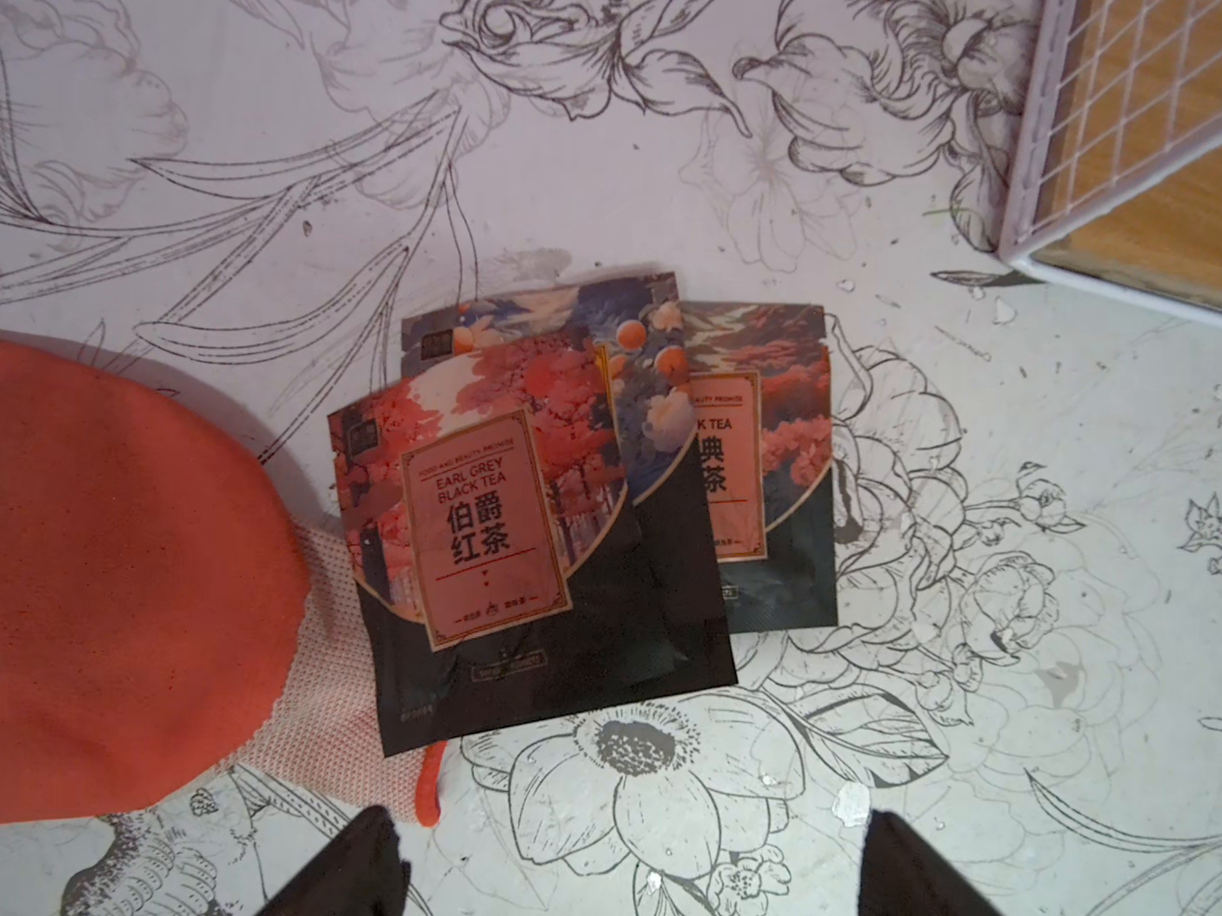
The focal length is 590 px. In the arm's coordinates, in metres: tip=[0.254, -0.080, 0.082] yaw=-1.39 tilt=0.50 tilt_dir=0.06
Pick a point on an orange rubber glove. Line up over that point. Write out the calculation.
Orange rubber glove: pixel (53, 588)
Going straight down, the gripper lands at: (618, 705)
Offset right in the image ≈ -0.145 m
Offset up in the image ≈ 0.035 m
Image right, in the arm's axes = (cos(yaw), sin(yaw)) = (cos(-1.39), sin(-1.39)) = (0.180, -0.984)
Image up, in the arm's axes = (-sin(yaw), cos(yaw)) = (0.984, 0.180)
Move = offset right · image right + offset up · image up = -0.145 · (0.180, -0.984) + 0.035 · (0.984, 0.180) = (0.008, 0.149) m
Goal = tip + move = (0.254, -0.080) + (0.008, 0.149) = (0.262, 0.069) m
Distance to move = √(0.008² + 0.149²) = 0.149 m
Lined up before moving (within 0.02 m)? 0.149 ≥ 0.02, so no
